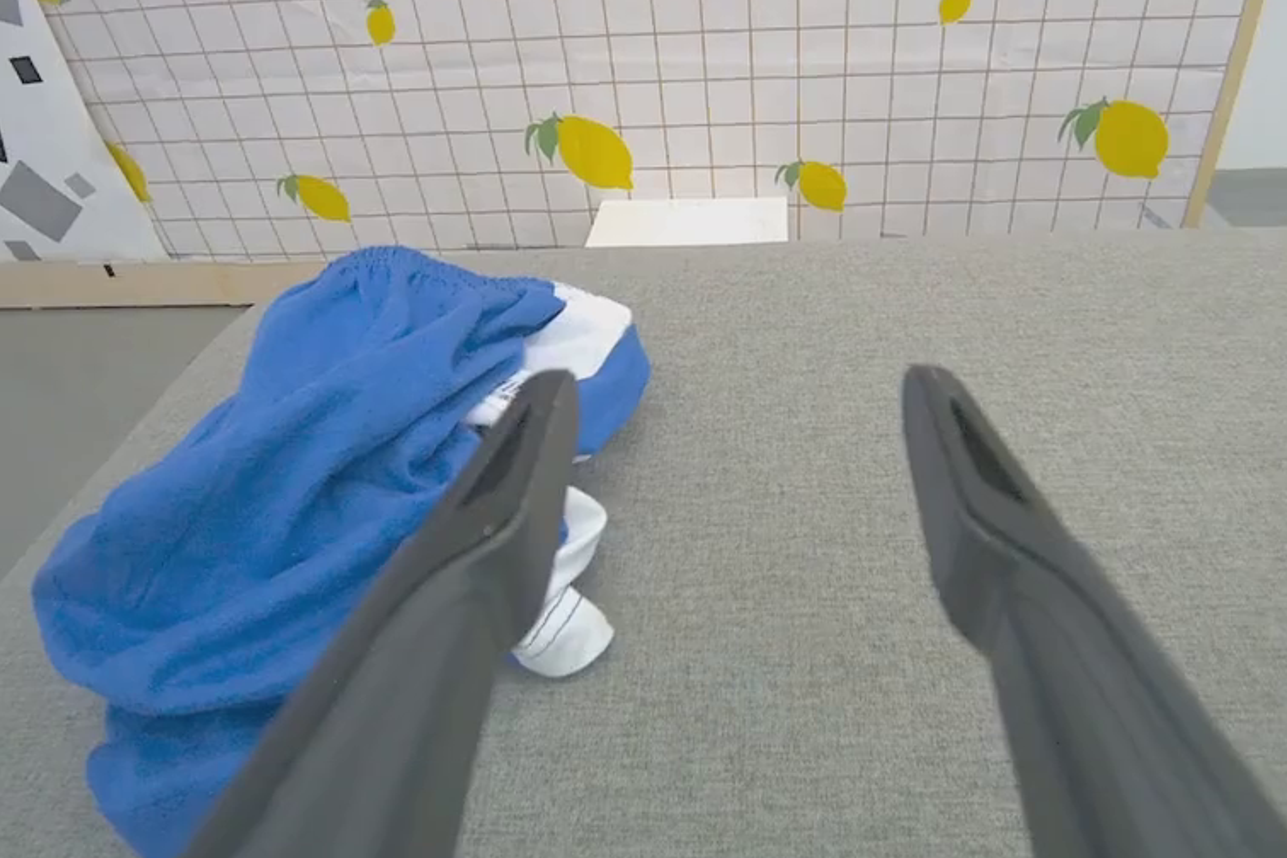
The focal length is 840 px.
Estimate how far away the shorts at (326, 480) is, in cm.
24.3
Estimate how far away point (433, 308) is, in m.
0.282
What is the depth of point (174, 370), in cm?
102.4
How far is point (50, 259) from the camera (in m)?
1.076
